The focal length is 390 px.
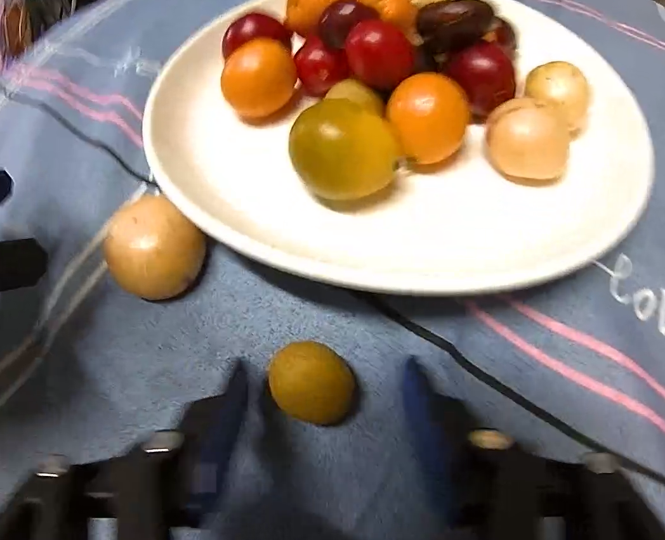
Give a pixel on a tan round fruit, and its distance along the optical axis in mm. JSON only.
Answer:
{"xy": [153, 247], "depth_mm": 135}

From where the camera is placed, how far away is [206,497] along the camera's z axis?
66 mm

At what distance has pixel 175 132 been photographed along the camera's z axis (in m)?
0.17

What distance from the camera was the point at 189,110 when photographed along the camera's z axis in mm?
183

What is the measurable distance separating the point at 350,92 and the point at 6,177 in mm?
170

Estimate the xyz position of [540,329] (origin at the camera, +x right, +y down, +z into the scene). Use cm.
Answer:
(7.7, 2.2, 12.8)

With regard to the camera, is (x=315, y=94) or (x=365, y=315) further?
(x=315, y=94)

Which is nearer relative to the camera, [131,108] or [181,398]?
[181,398]

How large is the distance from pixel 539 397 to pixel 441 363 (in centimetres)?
3.8

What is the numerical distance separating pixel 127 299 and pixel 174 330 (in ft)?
0.10

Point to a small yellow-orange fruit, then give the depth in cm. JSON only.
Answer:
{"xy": [311, 381], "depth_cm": 11.2}

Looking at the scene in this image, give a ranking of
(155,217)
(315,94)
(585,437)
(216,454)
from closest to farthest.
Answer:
1. (216,454)
2. (585,437)
3. (155,217)
4. (315,94)

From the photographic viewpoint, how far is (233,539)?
4.10 inches

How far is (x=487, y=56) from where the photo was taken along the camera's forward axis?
5.86 inches

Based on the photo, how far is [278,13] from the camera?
0.729ft

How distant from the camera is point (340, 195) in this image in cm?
14.3

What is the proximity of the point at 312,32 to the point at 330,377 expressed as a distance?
16.9 cm

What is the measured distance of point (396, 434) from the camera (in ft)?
0.39

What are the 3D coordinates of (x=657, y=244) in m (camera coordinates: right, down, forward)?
(0.154, -0.012, 0.137)
